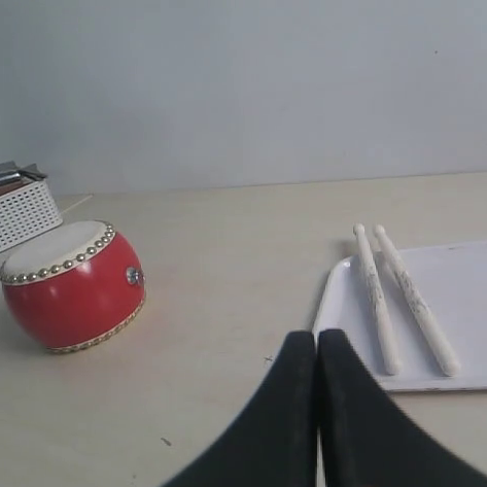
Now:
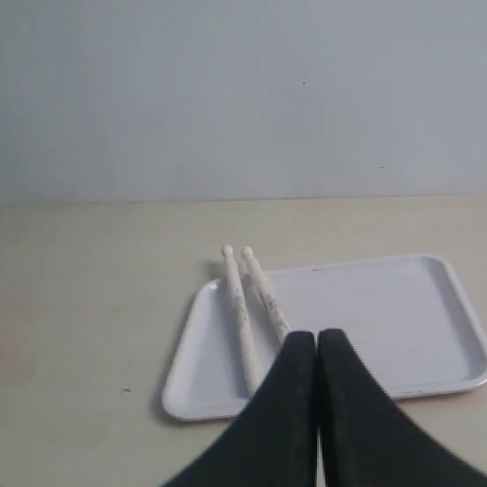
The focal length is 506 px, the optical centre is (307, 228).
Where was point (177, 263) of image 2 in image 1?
[310, 241]
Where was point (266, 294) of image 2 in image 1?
[400, 273]
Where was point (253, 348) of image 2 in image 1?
[390, 326]
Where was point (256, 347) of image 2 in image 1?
[393, 325]
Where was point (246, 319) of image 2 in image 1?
[381, 297]
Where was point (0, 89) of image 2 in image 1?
[151, 82]
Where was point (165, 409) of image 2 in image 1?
hidden
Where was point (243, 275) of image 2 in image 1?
[376, 253]
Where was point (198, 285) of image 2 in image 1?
[331, 263]
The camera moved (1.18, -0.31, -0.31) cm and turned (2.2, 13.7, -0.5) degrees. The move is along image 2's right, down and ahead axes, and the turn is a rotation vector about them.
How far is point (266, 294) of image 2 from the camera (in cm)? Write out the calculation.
Same point in image 1: (400, 273)
Lens distortion: small
With the camera's turn undone = (400, 273) rotated by (-2.2, -13.7, 0.5) degrees = (278, 292)
Disparity in x = 278 − 266 = 12 px
Pixels from centre = 278 − 307 = -29 px
Depth = (focal length × move right − pixels from centre × move ahead) ÷ disparity = (506 × 1.18 − (-29) × (-0.31)) ÷ 12 = (597.08 − 8.99) ÷ 12 = 588.09 ÷ 12 = 49.0 cm
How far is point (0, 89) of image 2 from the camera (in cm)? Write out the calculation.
Same point in image 1: (151, 82)
Lens distortion: small
With the camera's turn undone = (151, 82) rotated by (-2.2, -13.7, 0.5) degrees = (9, 86)
Disparity in x = 9 − 0 = 9 px, too small to triangulate
Depth by eye ≈ 76.1 cm
